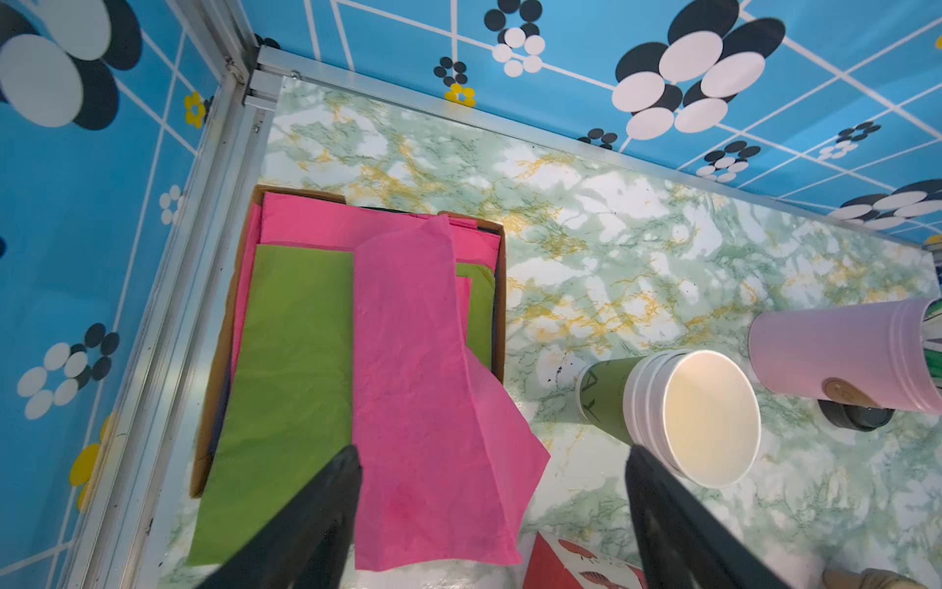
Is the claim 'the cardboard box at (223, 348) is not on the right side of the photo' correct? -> Yes
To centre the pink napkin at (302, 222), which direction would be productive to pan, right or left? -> Left
